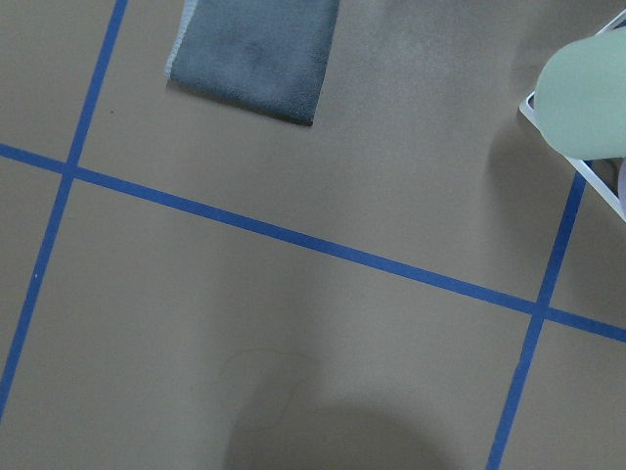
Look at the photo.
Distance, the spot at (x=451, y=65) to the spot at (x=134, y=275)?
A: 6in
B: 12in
B
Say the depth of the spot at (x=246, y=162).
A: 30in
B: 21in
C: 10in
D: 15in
D
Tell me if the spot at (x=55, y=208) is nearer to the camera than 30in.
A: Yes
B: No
A
